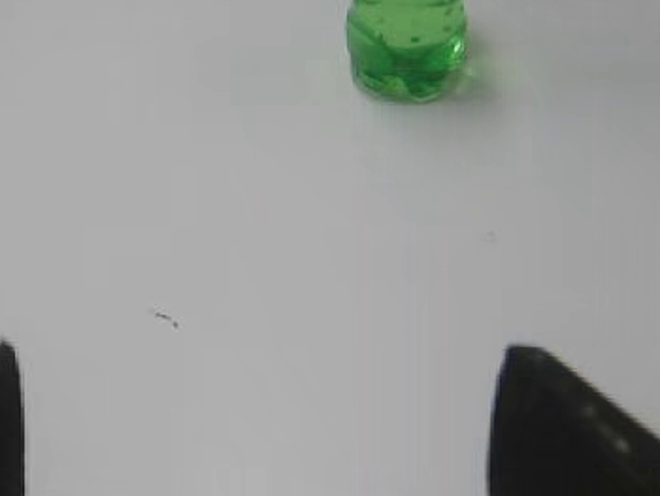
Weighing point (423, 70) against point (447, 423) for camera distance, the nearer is point (447, 423).
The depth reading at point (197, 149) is 0.464 metres.
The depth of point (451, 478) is 0.367 metres.
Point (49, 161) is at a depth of 0.459 metres.
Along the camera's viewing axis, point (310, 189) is 0.449 metres out.
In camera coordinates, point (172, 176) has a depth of 0.454 metres.
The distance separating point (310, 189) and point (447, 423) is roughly 0.131 metres.
